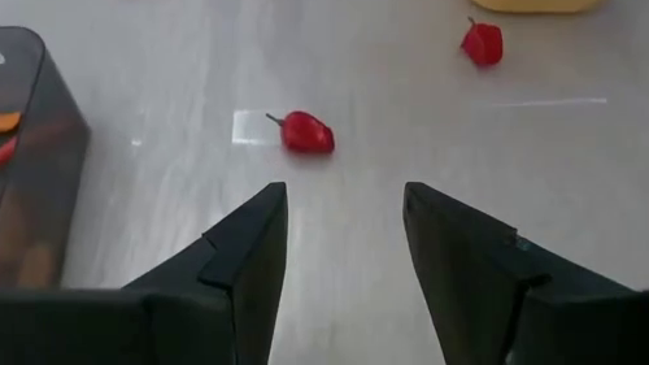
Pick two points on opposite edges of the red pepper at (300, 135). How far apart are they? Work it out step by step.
Real size: about 2.9 cm
Edges: (300, 111), (300, 153)
Size in pixels = 153 - 111 = 42 px
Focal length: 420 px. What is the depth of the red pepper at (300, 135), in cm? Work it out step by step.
Depth = focal length * real size / size in pixels = 420 * 2.9 / 42 = 29.0 cm
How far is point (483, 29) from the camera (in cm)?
33.1
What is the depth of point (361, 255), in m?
0.27
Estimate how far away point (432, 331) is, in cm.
24.4
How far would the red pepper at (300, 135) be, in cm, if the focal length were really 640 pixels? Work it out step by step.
Depth = focal length * real size / size in pixels = 640 * 2.9 / 42 = 44.2 cm
